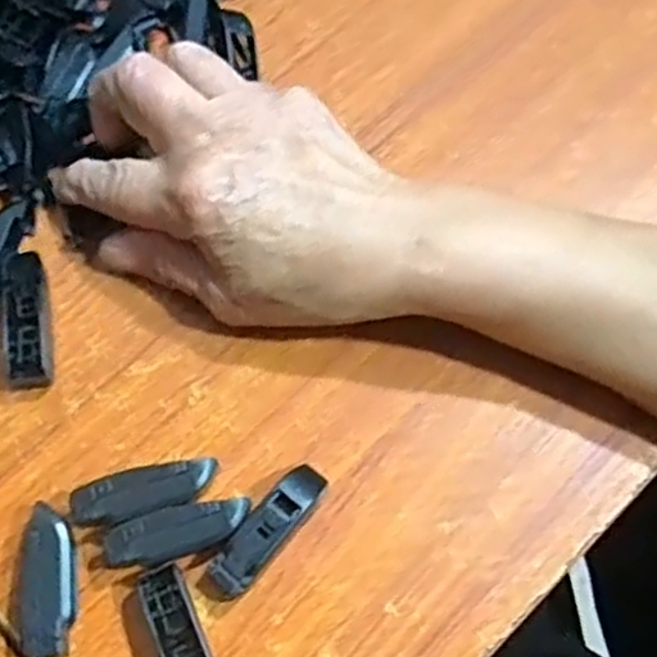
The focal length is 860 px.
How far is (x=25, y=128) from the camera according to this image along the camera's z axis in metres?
0.370

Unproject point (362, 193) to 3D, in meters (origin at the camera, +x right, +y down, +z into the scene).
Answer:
(0.013, -0.050, 0.326)

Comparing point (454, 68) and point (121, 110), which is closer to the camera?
point (121, 110)

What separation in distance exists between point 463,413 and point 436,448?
0.018 m

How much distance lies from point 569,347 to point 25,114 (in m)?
0.245

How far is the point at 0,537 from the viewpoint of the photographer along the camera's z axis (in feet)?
1.068

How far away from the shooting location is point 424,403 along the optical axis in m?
0.346

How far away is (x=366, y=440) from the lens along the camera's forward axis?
0.340 meters

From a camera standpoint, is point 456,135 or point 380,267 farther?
point 456,135

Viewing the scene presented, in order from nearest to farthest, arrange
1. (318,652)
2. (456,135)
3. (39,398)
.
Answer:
(318,652), (39,398), (456,135)

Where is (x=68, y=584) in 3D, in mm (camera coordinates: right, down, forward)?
(-94, 93, 306)

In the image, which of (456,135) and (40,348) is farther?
(456,135)

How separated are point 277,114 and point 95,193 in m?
0.078

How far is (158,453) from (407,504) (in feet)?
0.327

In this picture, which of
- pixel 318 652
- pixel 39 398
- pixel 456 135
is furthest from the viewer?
pixel 456 135

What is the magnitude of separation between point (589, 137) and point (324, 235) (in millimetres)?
150

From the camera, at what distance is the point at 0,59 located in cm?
36.7

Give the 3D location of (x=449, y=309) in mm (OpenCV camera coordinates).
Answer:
(45, -7, 322)

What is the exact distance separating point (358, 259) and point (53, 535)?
5.90 inches

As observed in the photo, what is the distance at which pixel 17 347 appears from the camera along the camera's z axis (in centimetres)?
33.8

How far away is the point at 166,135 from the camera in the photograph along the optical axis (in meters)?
0.332

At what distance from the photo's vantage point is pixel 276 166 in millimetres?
326

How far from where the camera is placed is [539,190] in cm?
38.3
